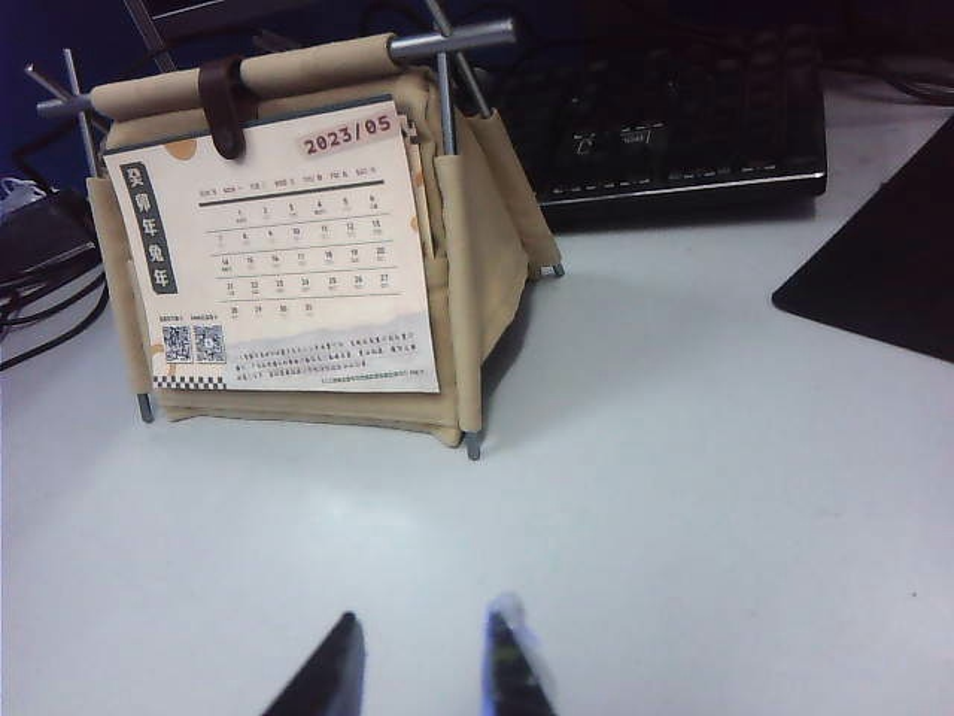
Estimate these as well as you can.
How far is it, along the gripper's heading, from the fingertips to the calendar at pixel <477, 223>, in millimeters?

About 204 millimeters.

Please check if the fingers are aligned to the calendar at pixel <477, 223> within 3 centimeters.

Yep.

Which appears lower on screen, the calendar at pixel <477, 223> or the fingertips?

The fingertips.

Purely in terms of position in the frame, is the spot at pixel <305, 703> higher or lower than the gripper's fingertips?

Lower.

